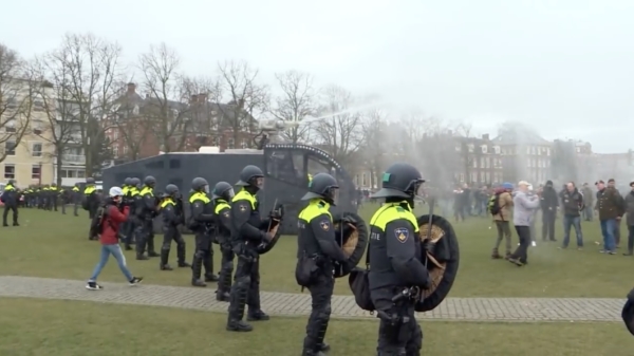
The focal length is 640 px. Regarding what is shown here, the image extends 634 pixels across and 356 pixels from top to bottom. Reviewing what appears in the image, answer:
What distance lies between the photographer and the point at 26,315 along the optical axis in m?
9.03

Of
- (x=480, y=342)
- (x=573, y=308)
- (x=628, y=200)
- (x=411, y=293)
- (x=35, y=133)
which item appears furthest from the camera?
(x=35, y=133)

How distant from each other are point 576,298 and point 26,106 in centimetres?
4751

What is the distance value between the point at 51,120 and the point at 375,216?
173 feet

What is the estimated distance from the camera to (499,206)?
14.2 metres

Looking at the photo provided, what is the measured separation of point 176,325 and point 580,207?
1221cm

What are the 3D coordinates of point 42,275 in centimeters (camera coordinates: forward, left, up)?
(1288, 553, -196)

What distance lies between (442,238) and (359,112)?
769 inches

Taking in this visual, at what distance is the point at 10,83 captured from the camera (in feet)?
157

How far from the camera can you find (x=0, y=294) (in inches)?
423

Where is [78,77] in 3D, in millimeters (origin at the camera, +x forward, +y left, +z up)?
(51906, 19377, 8163)

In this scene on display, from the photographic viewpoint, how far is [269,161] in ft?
68.7

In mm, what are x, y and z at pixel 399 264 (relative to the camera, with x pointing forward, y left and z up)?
(4867, -633, -661)

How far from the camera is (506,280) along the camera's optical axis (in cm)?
1198

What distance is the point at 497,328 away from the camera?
8219 mm

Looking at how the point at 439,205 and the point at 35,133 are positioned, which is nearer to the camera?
the point at 439,205

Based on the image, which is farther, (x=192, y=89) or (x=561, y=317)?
(x=192, y=89)

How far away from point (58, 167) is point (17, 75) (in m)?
8.91

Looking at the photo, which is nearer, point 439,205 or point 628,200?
point 628,200

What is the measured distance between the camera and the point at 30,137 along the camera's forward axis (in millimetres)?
76750

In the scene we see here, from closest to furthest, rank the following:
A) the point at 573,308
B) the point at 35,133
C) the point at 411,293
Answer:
1. the point at 411,293
2. the point at 573,308
3. the point at 35,133

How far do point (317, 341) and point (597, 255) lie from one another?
36.7ft

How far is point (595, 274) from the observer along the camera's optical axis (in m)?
12.6
